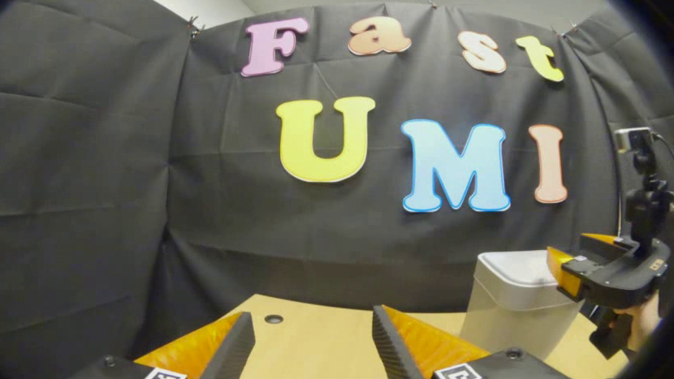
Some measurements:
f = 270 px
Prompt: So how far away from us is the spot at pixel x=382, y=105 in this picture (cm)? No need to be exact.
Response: Estimated at 79 centimeters.

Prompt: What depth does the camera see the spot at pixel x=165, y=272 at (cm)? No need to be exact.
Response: That's 86 centimeters.

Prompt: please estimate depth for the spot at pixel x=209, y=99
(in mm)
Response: About 894 millimeters from the camera.

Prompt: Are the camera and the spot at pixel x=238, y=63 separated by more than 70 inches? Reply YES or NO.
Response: NO

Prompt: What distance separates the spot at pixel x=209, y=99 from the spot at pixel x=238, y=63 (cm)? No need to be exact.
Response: ~21 centimeters

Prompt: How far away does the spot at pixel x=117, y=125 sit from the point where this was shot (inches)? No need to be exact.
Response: Looks like 27 inches.

